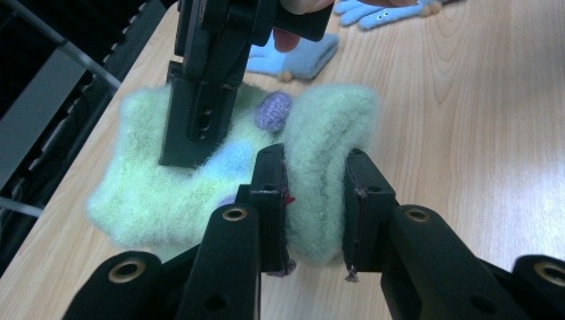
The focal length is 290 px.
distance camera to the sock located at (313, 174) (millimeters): 82
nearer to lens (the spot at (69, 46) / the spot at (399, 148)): spot at (399, 148)
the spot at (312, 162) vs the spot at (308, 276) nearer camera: spot at (312, 162)
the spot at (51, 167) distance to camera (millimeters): 1625
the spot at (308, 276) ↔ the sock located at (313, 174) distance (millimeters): 161
